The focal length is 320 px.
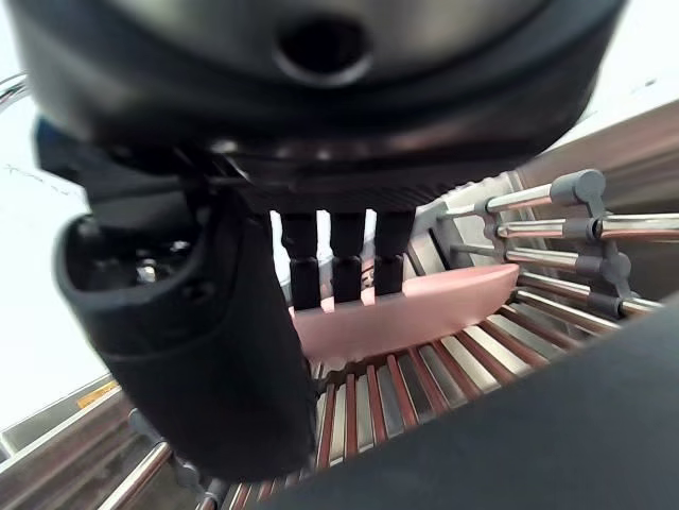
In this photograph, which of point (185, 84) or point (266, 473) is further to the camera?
point (266, 473)

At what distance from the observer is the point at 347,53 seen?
0.043 metres

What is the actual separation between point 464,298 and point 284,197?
101 millimetres

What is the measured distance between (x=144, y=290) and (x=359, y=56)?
47 mm

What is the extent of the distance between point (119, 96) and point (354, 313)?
9.7 cm

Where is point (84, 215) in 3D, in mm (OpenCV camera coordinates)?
(-44, -9, 56)

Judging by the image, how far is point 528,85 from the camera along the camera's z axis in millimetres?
47

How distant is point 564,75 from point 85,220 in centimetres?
8.0

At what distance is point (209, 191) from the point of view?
0.192 ft

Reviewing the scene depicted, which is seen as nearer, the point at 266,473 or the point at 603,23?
the point at 603,23

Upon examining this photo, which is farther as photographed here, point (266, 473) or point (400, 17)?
point (266, 473)

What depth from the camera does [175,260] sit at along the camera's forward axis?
2.21 inches

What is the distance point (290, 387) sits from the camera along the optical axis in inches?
2.82

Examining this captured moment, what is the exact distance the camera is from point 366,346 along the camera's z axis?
0.126 meters

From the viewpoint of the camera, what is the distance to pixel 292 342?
73 mm

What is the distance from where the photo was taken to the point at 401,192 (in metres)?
0.070

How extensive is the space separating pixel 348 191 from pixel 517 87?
0.033 m

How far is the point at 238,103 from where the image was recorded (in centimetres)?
4.6

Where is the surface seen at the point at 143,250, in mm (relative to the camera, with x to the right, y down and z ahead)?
(-35, -3, 57)

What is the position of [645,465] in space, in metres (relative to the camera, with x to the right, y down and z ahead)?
(0.037, 0.024, 0.037)
